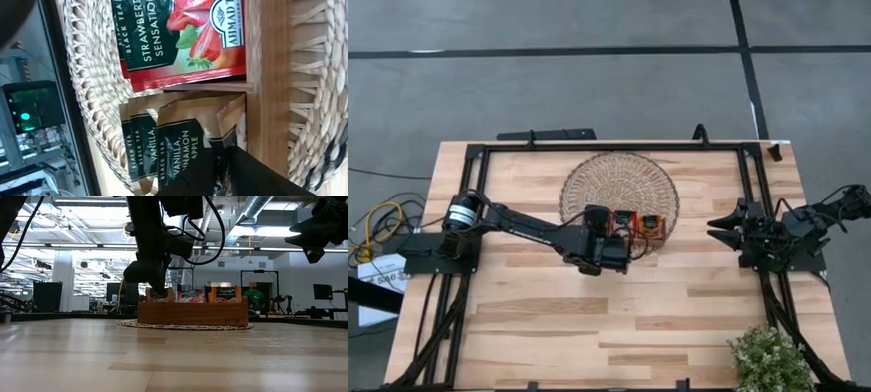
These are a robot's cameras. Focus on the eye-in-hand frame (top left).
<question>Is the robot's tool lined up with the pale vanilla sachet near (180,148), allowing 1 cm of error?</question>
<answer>No.</answer>
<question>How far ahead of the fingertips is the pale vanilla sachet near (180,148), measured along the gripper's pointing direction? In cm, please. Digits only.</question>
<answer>0.9</answer>
